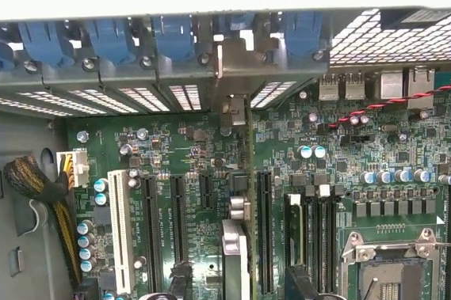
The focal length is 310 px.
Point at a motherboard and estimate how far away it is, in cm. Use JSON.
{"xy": [345, 199], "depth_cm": 22.8}
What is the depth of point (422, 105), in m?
0.195
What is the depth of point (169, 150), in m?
0.221
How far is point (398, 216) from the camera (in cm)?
23.1
